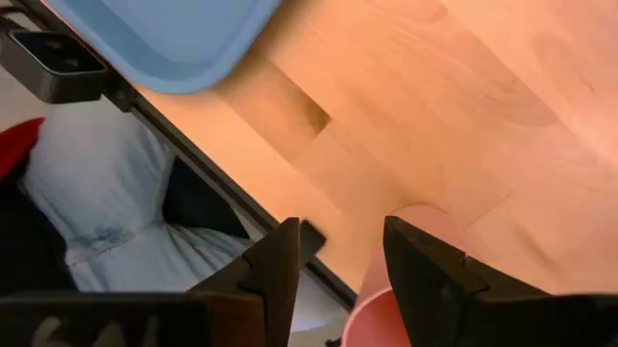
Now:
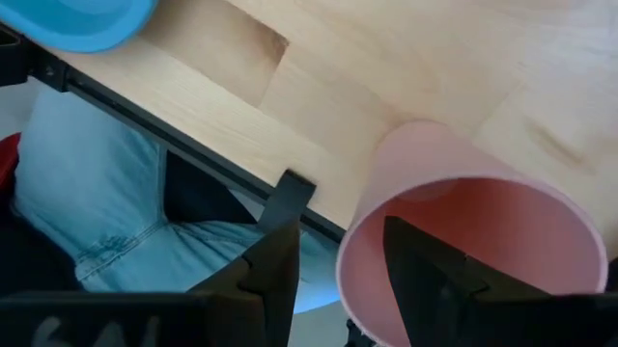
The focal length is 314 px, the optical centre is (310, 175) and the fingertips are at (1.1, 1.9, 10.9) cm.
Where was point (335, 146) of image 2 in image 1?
[350, 209]
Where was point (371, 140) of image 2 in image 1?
[383, 212]
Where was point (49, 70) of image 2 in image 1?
[120, 94]
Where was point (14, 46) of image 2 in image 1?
[101, 73]
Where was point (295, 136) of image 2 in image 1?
[318, 193]
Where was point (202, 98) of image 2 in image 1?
[245, 145]
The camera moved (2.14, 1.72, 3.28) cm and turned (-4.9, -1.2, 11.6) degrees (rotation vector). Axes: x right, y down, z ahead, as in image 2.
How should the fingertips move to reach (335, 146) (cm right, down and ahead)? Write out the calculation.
In image 1: (350, 209)
Lens distortion: small
Corrected for the turn = (350, 209) rotated by (4.9, 1.2, -11.6) degrees = (360, 173)
Parallax in y = 173 - 146 = 27 px
Pixels from centre = 173 - 175 = -2 px
Depth = (focal length * move down - pixels from centre * move ahead) / parallax = (314 * 1.72 - (-2) * 3.28) / 27 = (540.08 - (-6.56)) / 27 = 546.64 / 27 = 20.2 cm
Right of the camera = (x - centre x) * depth / focal length = (335 - 310) * 20.2 / 314 = 1.6 cm
Down from the camera = (y - centre y) * depth / focal length = (146 - 175) * 20.2 / 314 = -1.9 cm
Offset = (right, down, depth) - fingertips = (1.6, -1.9, 20.2) - (1.1, 1.9, 10.9) = (0.5, -3.8, 9.3) cm
Is that point where the fingertips would close? no
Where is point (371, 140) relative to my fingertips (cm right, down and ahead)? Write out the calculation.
In image 1: (383, 212)
Lens distortion: small
Corrected for the turn = (383, 212) rotated by (4.9, 1.2, -11.6) degrees = (393, 169)
Parallax in y = 169 - 140 = 29 px
Pixels from centre = 169 - 175 = -6 px
Depth = (focal length * move down - pixels from centre * move ahead) / parallax = (314 * 1.72 - (-6) * 3.28) / 29 = (540.08 - (-19.68)) / 29 = 559.76 / 29 = 19.3 cm
Right of the camera = (x - centre x) * depth / focal length = (371 - 310) * 19.3 / 314 = 3.7 cm
Down from the camera = (y - centre y) * depth / focal length = (140 - 175) * 19.3 / 314 = -2.2 cm
Offset = (right, down, depth) - fingertips = (3.7, -2.2, 19.3) - (1.1, 1.9, 10.9) = (2.6, -4.1, 8.4) cm
Is that point where the fingertips would close? no
